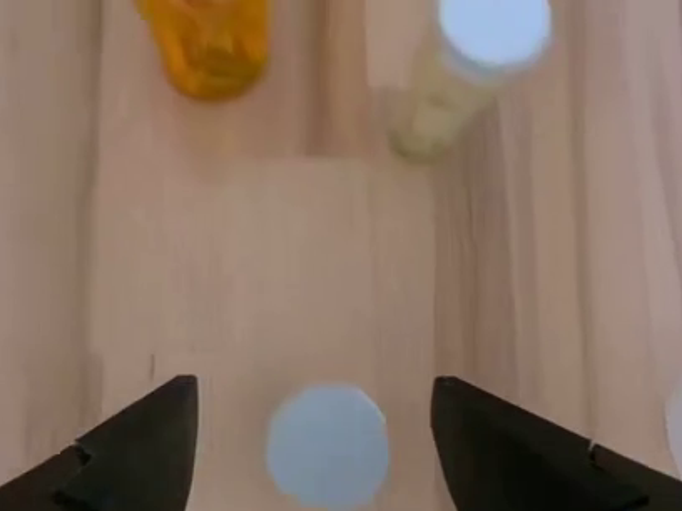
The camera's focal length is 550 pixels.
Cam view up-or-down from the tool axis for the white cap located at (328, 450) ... down
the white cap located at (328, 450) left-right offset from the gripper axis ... 0.1 centimetres right
